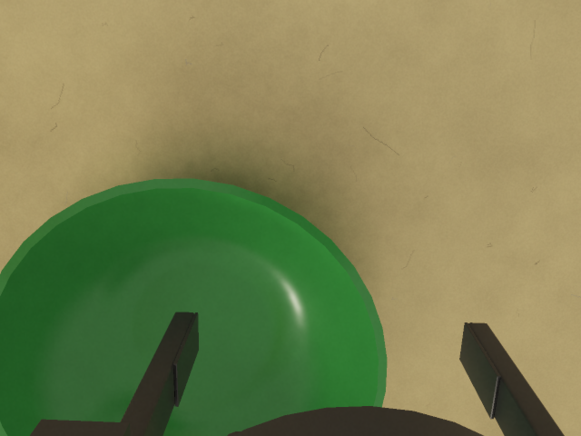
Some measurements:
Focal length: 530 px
Q: Is the bowl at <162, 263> rightward of where the gripper currently is?
[a] No [b] Yes
A: a
Q: How far the fingers are from pixel <391, 91>?
[a] 6 centimetres [b] 10 centimetres [c] 17 centimetres
A: b
Q: What side-to-side motion aligns the claw with pixel <240, 224>?
[a] left 3 centimetres [b] right 3 centimetres
A: a
Q: In the image from the wrist camera, what shift lines the gripper up on pixel <221, 175>?
[a] left 4 centimetres, down 3 centimetres [b] left 4 centimetres, up 3 centimetres [c] right 4 centimetres, down 3 centimetres [d] right 4 centimetres, up 3 centimetres
A: b
Q: If the hand keeps moving straight where it points, how far until the fingertips are level with the bowl?
[a] 6 centimetres [b] 3 centimetres [c] 4 centimetres
A: a
